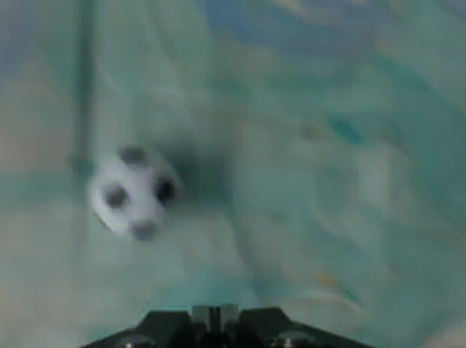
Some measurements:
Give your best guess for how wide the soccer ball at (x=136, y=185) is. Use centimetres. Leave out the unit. 3.0
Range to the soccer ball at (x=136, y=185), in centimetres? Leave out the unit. 30.6
